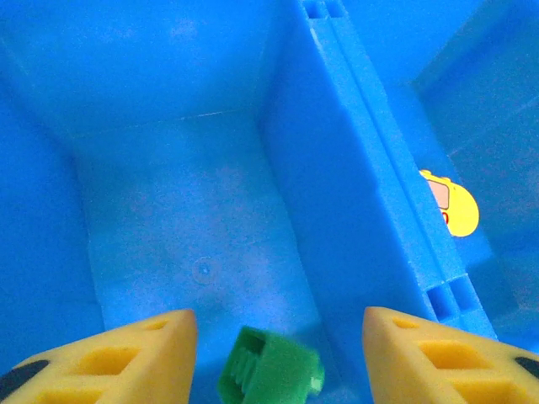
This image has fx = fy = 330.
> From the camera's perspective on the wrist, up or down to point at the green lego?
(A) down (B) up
A
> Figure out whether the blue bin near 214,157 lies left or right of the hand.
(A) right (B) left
B
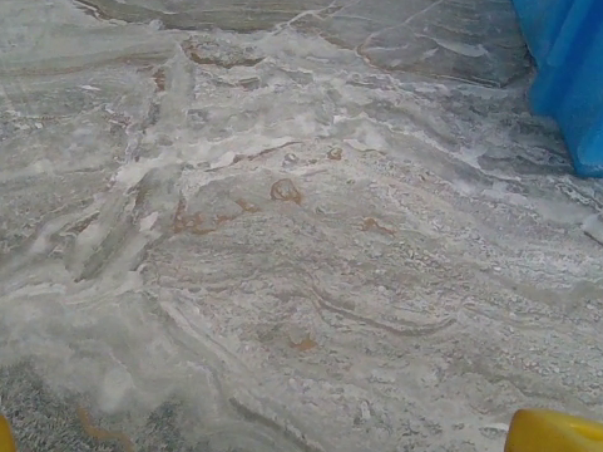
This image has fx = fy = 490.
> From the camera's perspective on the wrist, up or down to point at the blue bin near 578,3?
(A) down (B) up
B
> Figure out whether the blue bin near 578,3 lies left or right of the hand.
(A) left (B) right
B
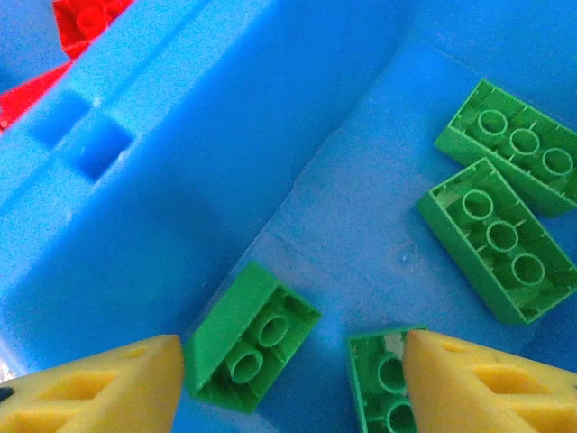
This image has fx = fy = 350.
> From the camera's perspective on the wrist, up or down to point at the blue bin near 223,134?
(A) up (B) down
A
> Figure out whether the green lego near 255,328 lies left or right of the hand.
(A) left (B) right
A
